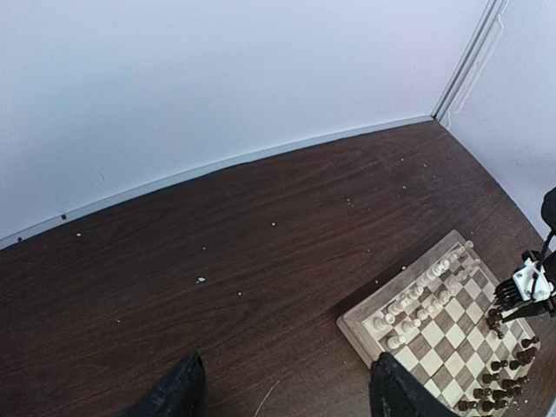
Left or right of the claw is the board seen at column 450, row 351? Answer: Right
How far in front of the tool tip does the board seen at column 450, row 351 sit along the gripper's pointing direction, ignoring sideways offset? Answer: 0.170 m
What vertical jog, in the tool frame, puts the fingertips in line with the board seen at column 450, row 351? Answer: Down 0.223 m
